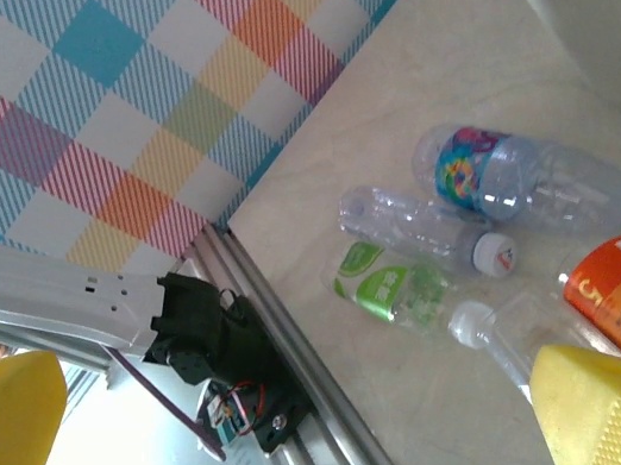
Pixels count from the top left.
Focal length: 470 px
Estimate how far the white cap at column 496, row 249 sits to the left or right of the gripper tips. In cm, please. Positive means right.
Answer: 15.4
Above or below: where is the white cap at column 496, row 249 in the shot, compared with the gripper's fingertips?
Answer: above
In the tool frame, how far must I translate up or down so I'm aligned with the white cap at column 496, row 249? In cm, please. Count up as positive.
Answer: -11.7
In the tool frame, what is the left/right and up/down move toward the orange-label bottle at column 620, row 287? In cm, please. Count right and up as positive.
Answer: 18.5, -8.8
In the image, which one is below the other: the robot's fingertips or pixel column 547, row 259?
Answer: the robot's fingertips
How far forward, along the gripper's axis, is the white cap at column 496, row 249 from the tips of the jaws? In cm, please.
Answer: 22.9
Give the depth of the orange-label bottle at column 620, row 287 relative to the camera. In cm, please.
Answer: 26.1
